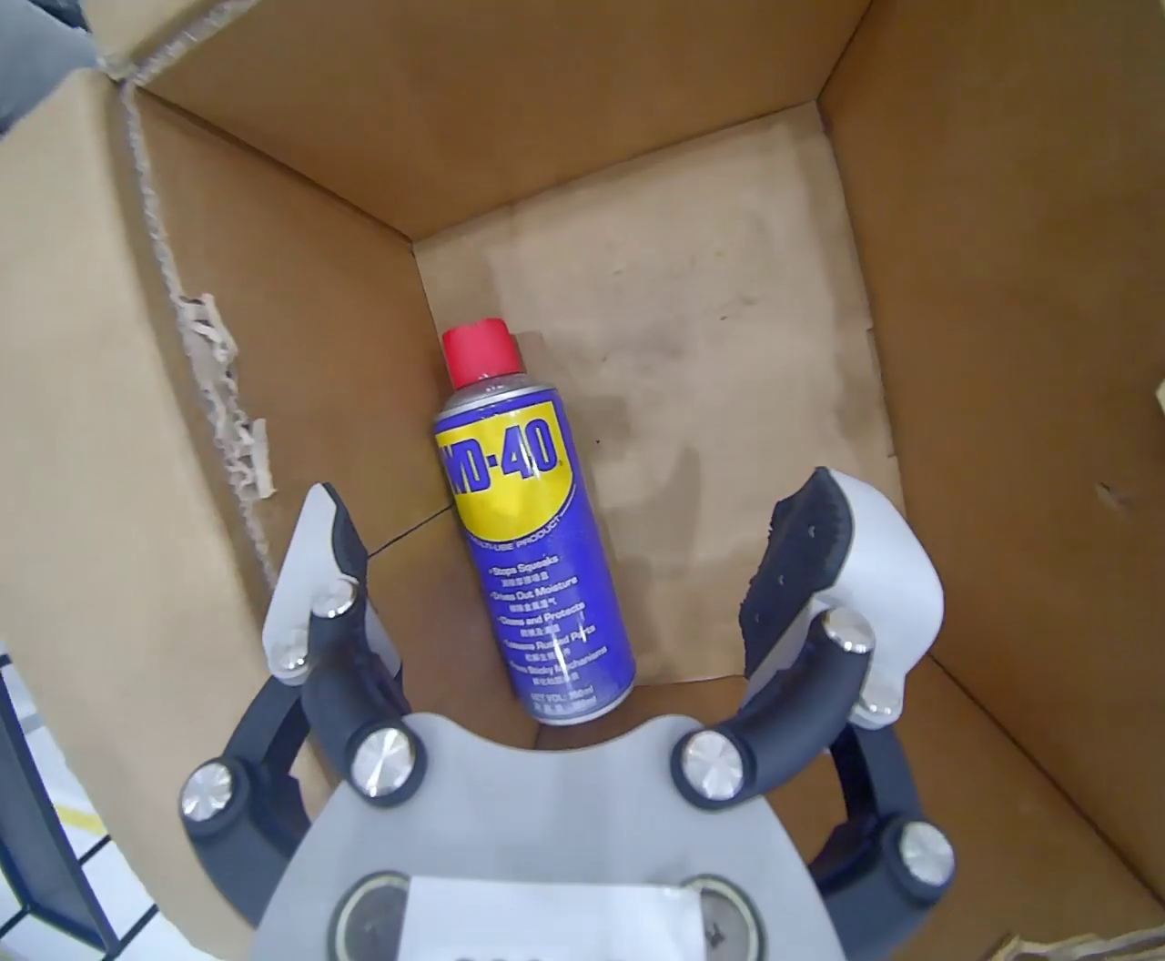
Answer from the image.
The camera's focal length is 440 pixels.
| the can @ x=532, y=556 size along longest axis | 7.6 inches |
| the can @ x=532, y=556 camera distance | 7.6 inches |
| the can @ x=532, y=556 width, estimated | 2.4 inches |
